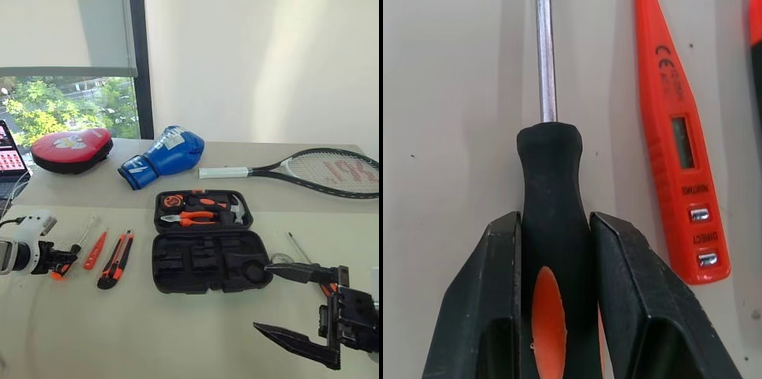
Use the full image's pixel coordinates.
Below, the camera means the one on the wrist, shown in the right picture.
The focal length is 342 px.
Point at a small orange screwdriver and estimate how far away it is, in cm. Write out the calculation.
Position in the image: (678, 145)
Edges: (647, 146), (703, 135)
Apparent span = √((703 - 647)² + (146 - 135)²) = 57 px
True span ≈ 1.7 cm
Depth = focal length · true span / apparent span = 342 · 1.7 / 57 = 10.2 cm
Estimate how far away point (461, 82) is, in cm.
10.9
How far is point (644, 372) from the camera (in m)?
0.065
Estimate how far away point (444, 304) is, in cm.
6.8
